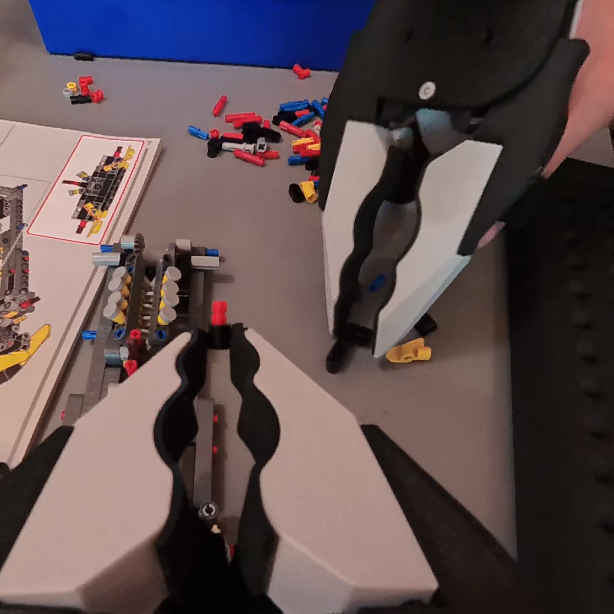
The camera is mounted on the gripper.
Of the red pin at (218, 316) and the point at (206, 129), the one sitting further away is the point at (206, 129).
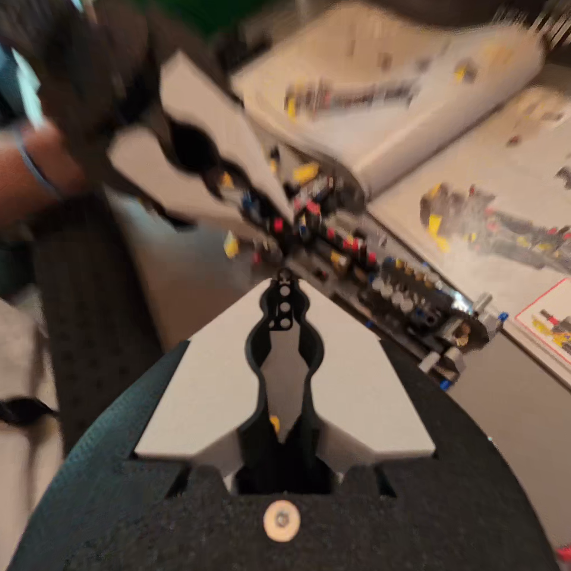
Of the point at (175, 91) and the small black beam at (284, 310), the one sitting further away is the point at (175, 91).
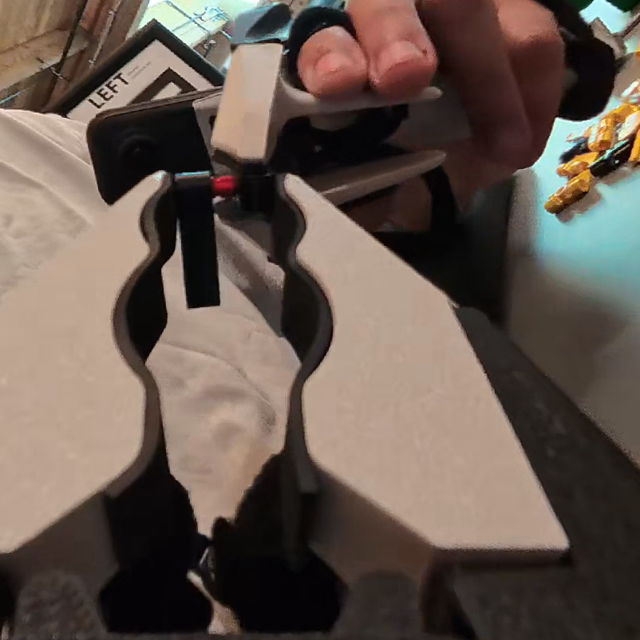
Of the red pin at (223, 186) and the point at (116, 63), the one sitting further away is the point at (116, 63).
